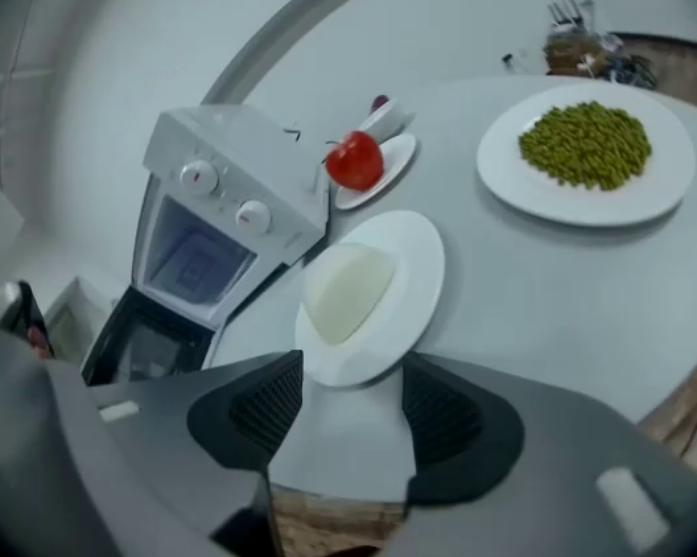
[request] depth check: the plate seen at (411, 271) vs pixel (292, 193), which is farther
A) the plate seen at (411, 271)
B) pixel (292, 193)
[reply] B)
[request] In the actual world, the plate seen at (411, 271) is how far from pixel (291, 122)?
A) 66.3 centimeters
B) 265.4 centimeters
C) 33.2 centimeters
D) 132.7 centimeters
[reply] D)
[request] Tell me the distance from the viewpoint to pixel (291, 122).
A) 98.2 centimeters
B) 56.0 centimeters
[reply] A)
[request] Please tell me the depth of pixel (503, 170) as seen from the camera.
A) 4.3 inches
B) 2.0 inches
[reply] A)
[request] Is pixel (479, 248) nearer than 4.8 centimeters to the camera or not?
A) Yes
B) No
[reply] B)
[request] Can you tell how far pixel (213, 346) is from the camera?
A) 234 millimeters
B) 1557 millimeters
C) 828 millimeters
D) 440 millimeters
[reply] D)
